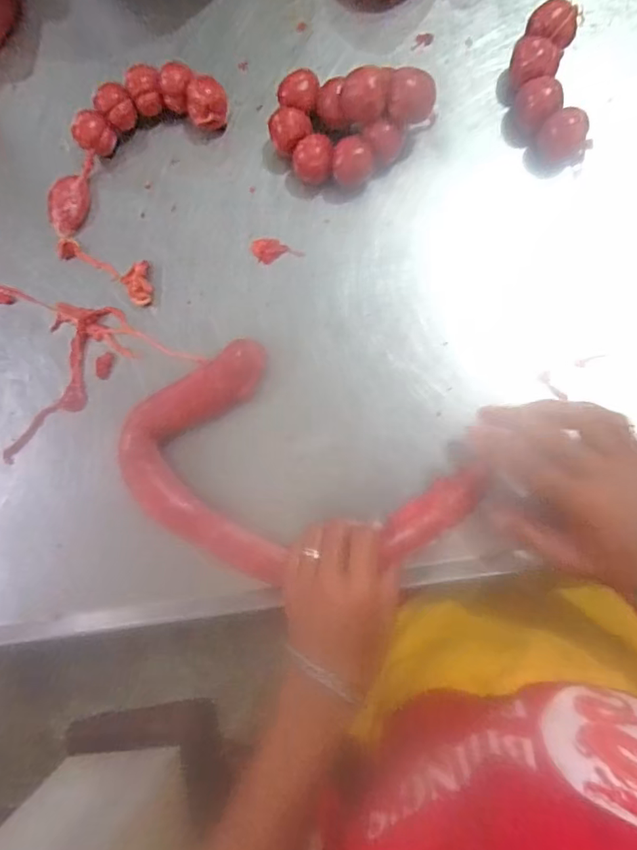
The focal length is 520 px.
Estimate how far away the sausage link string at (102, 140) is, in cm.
45.6
